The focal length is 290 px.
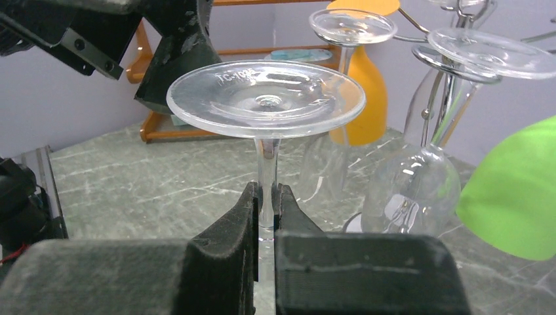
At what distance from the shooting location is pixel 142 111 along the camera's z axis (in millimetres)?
789

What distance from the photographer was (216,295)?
3.7cm

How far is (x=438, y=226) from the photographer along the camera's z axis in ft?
0.75

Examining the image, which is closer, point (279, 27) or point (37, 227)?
point (37, 227)

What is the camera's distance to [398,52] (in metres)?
0.64

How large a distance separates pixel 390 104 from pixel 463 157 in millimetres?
204

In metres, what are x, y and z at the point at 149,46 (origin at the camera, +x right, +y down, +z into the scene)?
(-0.337, -0.276, 0.714)

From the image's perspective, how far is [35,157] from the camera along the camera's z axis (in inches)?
25.80

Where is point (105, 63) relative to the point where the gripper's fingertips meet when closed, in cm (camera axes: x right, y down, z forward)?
(-10.2, -7.4, 2.1)

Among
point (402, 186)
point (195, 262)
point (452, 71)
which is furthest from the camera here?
point (402, 186)

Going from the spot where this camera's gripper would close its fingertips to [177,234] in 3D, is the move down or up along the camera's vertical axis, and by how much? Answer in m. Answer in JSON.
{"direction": "down", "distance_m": 0.113}

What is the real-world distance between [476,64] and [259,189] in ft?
0.43

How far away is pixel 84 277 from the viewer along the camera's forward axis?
3.1 centimetres

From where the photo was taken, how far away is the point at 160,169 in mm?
613

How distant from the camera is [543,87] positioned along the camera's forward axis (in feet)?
1.52

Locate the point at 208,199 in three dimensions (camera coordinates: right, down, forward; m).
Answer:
(-0.143, 0.083, 0.541)

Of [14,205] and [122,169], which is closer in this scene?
[14,205]

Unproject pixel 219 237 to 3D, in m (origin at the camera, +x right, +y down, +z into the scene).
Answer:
(-0.018, 0.023, 0.081)

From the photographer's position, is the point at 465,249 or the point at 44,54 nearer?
the point at 465,249

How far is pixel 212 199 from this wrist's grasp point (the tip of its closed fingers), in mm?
417

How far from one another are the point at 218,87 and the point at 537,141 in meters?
0.24

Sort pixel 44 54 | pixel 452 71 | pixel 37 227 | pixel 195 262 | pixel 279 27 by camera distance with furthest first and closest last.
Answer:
pixel 279 27, pixel 44 54, pixel 37 227, pixel 452 71, pixel 195 262

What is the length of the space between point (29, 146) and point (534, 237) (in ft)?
3.03

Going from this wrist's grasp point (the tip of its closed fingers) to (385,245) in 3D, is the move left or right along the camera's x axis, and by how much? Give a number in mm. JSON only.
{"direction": "right", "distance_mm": 18}

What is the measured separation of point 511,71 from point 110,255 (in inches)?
7.27

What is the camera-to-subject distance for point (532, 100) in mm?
482

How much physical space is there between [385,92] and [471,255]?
29.2 centimetres
